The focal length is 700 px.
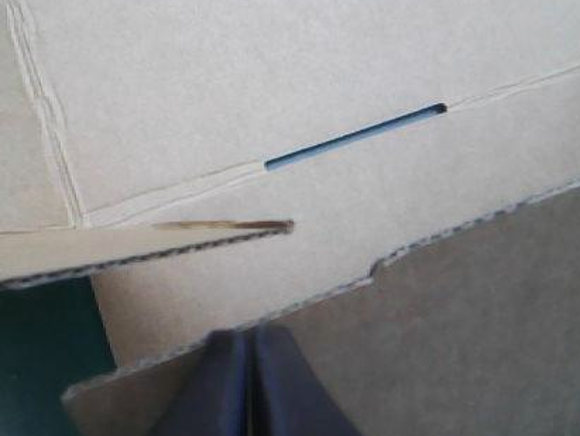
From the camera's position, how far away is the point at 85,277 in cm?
20.6

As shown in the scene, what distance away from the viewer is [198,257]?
0.693ft

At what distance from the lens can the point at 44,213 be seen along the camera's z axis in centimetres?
20.9

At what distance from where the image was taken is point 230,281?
211 millimetres

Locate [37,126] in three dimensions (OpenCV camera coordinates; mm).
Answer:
(-79, -29, 214)

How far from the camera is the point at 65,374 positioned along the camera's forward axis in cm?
20.1

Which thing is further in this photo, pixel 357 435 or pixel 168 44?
pixel 168 44

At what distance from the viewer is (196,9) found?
22.6cm

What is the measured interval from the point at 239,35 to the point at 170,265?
7.8 centimetres

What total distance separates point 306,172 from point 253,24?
5.3 cm

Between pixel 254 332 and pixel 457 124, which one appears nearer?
pixel 254 332

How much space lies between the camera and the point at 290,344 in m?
0.109

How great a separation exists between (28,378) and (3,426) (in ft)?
0.048

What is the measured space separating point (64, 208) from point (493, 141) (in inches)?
5.31

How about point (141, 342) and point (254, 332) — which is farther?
point (141, 342)

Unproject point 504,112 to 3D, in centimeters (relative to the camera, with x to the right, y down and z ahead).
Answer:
(6.8, -3.4, 22.6)

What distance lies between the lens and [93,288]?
206 millimetres

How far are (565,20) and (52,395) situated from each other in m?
0.198

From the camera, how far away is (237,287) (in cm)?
21.0

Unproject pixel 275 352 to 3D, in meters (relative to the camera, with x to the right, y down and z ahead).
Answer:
(-0.002, 0.020, 0.105)

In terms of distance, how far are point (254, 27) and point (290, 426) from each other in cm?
16.6
